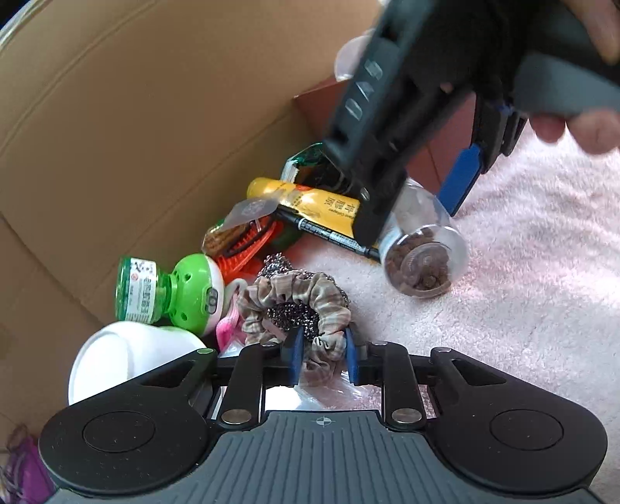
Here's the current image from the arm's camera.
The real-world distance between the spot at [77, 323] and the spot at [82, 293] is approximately 2 in.
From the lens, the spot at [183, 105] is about 12 in away.
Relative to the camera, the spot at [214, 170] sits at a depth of 14 in.
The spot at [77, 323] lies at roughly 12 in from the camera.
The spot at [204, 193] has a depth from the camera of 14 in.
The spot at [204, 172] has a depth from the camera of 13 in.
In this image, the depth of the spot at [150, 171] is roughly 12 in.
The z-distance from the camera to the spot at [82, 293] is 12 in.
